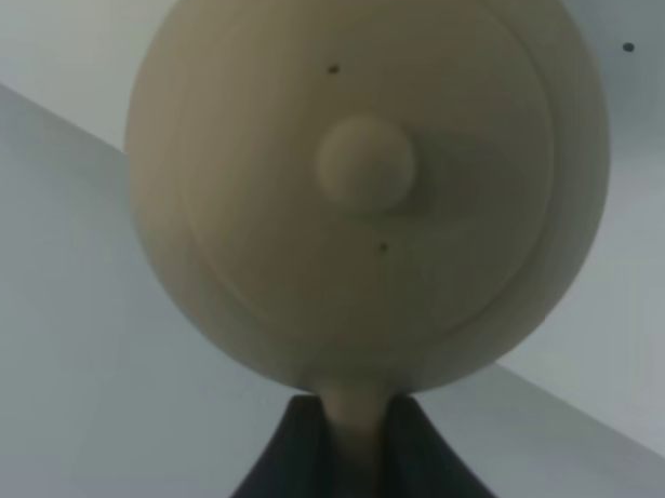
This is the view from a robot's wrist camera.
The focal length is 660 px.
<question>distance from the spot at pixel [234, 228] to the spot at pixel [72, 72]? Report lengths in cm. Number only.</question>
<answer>24.2</answer>
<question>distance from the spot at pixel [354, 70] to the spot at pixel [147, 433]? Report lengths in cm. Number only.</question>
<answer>28.3</answer>
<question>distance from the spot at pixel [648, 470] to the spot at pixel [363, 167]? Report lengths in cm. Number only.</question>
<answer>32.0</answer>
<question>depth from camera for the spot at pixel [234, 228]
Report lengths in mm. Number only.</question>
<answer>84</answer>
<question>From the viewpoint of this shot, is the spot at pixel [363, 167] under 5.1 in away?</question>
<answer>yes</answer>
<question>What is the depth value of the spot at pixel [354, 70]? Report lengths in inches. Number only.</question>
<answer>3.2</answer>
